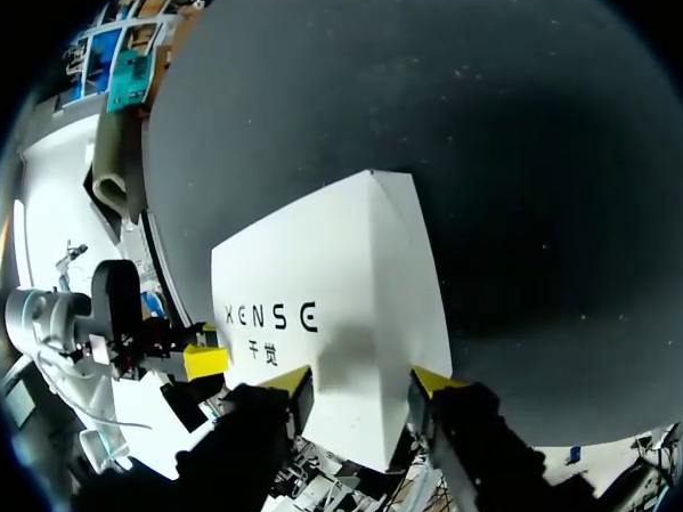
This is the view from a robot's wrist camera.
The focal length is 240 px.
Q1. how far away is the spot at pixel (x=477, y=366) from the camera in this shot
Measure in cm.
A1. It's about 13.2 centimetres away.

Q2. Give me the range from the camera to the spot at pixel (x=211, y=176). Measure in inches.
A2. Around 10.2 inches.

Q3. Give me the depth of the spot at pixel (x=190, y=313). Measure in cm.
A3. It's 55.5 centimetres away.

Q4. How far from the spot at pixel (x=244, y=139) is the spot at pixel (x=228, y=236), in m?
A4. ~0.121 metres

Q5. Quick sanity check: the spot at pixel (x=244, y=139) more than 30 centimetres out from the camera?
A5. no

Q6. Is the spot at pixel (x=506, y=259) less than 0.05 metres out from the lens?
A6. no

